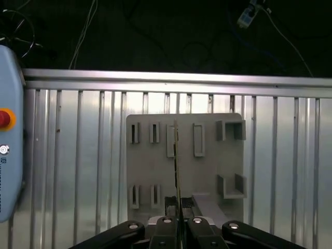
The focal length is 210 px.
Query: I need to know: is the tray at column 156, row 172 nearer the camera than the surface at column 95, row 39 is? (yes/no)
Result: Yes
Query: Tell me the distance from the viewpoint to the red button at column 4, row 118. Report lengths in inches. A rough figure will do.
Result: Roughly 12in
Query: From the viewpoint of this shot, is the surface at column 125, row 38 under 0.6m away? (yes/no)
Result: No
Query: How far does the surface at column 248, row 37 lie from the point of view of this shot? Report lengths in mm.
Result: Roughly 1225mm
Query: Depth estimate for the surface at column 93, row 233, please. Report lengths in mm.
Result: Roughly 372mm
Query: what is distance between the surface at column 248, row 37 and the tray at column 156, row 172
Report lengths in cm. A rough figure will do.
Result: Roughly 118cm
